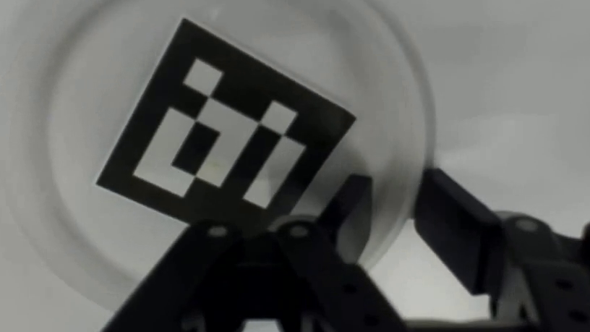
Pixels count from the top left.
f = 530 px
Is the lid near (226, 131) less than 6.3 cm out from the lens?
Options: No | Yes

No

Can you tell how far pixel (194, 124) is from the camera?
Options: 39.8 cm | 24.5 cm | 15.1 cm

15.1 cm

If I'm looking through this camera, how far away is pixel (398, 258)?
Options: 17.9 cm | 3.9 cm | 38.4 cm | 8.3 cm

17.9 cm

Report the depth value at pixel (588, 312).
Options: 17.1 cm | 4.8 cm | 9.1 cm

9.1 cm

